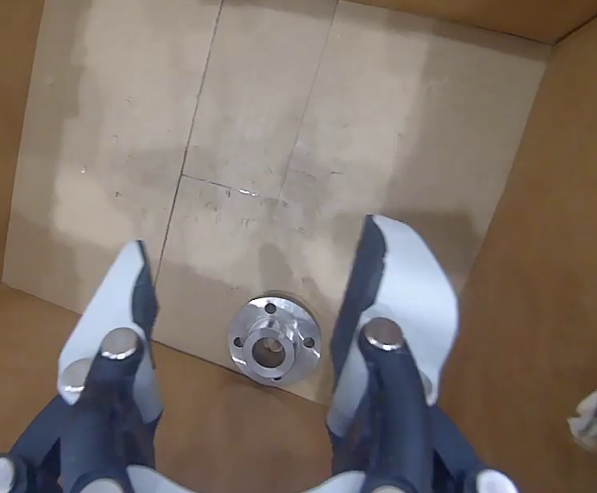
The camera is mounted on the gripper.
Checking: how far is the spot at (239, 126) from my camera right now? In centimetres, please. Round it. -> 22 cm
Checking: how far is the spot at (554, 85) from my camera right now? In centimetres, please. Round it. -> 19 cm
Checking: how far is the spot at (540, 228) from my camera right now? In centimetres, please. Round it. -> 16 cm
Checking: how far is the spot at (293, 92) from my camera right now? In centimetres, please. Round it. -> 22 cm
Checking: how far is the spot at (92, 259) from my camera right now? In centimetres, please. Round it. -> 24 cm
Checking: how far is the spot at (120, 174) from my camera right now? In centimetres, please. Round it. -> 23 cm
